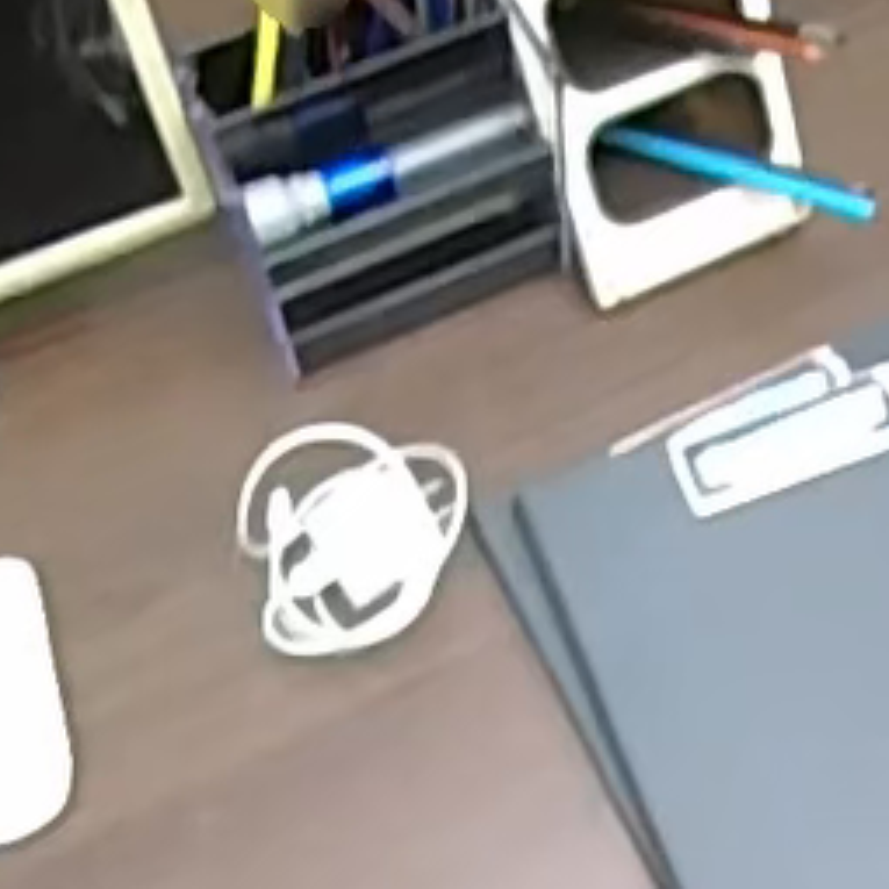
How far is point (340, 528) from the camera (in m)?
0.741
